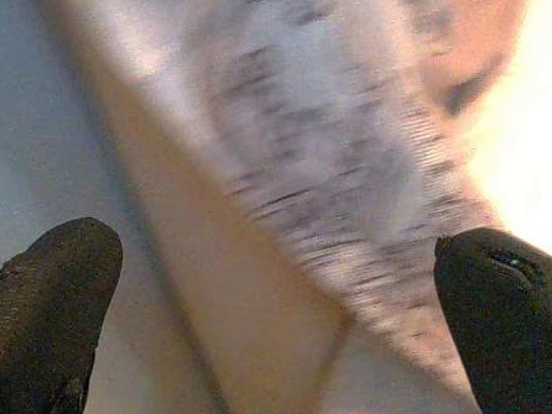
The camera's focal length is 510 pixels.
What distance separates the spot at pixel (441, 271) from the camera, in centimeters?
I'd estimate 10 centimeters.
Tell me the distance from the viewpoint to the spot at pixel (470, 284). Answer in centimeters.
Approximately 9 centimeters.
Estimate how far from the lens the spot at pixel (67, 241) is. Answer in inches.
It's 3 inches away.
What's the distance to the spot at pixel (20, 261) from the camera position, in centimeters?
I'd estimate 8 centimeters.
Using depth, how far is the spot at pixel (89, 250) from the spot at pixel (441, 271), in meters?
Somewhere around 0.07 meters.
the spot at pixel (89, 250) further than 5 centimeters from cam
Yes
